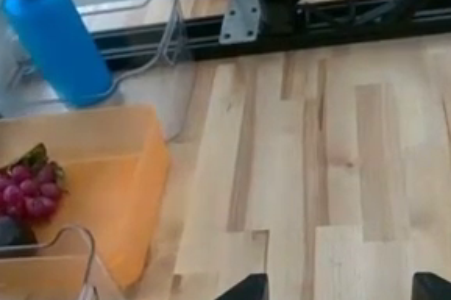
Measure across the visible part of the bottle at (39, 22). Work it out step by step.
Real size ≈ 6.9 cm
Edge pixels: (18, 35), (72, 3)
Apparent size = √((72 - 18)² + (35 - 3)²) = 63 px
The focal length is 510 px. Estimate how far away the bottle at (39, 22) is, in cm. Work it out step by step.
Distance = focal length · real size / apparent size = 510 · 6.9 / 63 = 55.9 cm
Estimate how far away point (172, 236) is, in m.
0.496
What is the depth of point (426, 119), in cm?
54.0
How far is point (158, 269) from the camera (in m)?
0.474
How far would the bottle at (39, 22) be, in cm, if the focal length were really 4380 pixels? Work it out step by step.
Distance = focal length · real size / apparent size = 4380 · 6.9 / 63 = 479.7 cm
